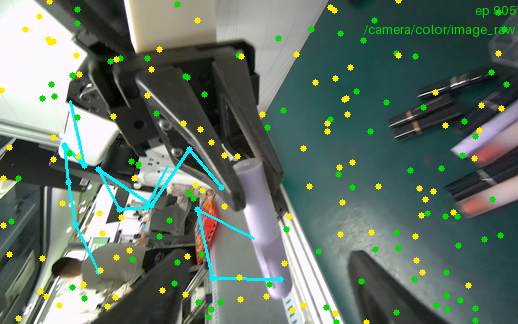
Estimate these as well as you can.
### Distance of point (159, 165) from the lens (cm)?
40.9 cm

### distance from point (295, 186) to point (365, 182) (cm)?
17.2 cm

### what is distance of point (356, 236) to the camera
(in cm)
31.4 cm

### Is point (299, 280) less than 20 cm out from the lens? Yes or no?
no

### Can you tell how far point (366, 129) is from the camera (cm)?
35.1 cm

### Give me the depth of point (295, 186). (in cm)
46.2 cm

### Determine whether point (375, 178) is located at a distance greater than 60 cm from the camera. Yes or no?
no

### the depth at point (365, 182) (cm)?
32.5 cm

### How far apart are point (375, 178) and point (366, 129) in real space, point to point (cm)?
9.2 cm

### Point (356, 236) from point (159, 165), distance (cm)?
42.2 cm

